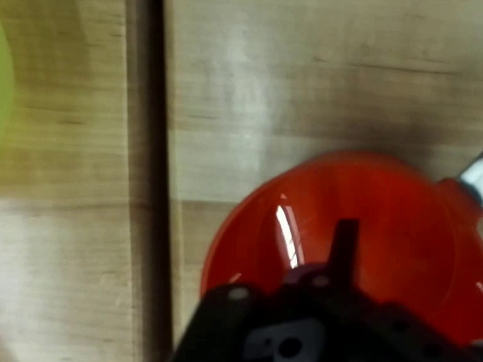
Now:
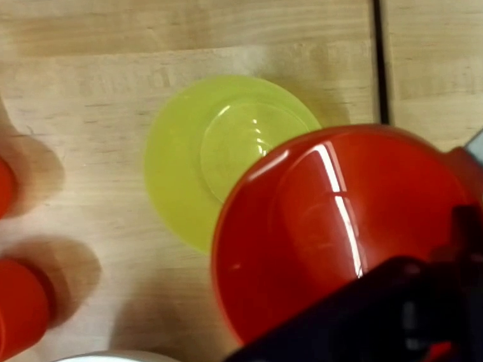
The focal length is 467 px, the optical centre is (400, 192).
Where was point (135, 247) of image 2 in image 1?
out of view
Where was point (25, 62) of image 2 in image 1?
out of view
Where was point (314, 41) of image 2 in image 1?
out of view
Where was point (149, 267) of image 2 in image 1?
out of view
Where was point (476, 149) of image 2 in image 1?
moved
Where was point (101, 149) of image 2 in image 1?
out of view
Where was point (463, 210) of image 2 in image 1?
on the gripper
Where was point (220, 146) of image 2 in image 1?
out of view
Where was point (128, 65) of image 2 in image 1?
out of view
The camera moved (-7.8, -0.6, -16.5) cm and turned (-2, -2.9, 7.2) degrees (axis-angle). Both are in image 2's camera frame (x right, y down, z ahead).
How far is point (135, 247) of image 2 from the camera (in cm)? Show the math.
In image 1: out of view, so can't triangulate
Depth ~ 35.3 cm
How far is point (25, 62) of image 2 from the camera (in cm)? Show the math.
In image 1: out of view, so can't triangulate
Depth ~ 32.1 cm
